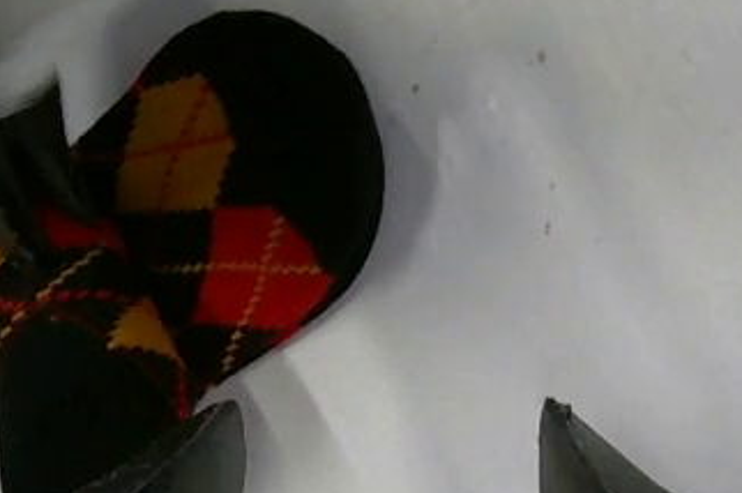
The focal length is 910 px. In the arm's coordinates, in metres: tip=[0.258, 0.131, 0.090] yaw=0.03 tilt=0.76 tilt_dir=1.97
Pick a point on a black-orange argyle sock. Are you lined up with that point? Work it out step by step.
Black-orange argyle sock: pixel (233, 164)
Going straight down, the gripper lands at: (508, 335)
Gap right in the picture ≈ -0.067 m
Gap up in the picture ≈ 0.042 m
Picture right, in the arm's axes = (cos(yaw), sin(yaw)) = (cos(0.03), sin(0.03)) = (1.000, 0.030)
Picture up, in the arm's axes = (-sin(yaw), cos(yaw)) = (-0.030, 1.000)
Move = gap right × picture right + gap up × picture up = -0.067 × (1.000, 0.030) + 0.042 × (-0.030, 1.000) = (-0.068, 0.040) m
New position = tip + move = (0.258, 0.131) + (-0.068, 0.040) = (0.190, 0.171) m
Length of the move = √((-0.068)² + 0.040²) = 0.079 m
Lined up (within 0.02 m)? 0.079 ≥ 0.02, so no
